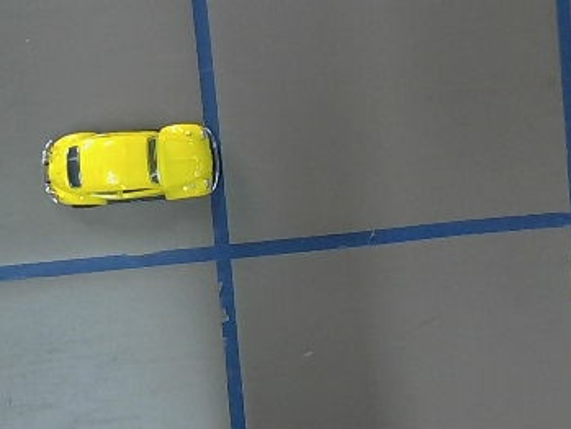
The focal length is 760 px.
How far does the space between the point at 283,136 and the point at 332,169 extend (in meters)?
0.040

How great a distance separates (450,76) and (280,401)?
24.6cm

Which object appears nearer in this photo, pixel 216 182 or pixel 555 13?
pixel 216 182

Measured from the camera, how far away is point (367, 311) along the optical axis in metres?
0.517

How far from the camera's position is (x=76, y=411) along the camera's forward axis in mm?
492

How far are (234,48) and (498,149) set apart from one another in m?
0.189

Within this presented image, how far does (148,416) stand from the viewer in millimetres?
498

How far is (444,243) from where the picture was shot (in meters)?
0.525

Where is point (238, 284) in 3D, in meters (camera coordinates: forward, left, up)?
(0.507, 0.032, -0.047)

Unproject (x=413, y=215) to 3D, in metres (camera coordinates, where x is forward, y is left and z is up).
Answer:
(0.522, -0.085, -0.001)

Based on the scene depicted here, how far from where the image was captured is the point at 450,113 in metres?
0.526

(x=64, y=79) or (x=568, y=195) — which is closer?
(x=64, y=79)

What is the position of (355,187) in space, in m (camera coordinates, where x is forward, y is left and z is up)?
(0.518, -0.047, 0.018)

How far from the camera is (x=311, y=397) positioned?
1.679ft

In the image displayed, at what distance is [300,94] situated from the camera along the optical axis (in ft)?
1.686

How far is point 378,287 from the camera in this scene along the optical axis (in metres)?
0.519

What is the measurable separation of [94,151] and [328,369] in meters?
0.212

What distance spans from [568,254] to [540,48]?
5.50 inches

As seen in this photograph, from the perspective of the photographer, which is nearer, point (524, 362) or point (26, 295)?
point (26, 295)

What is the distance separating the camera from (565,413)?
534 mm

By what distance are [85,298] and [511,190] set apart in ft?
0.969
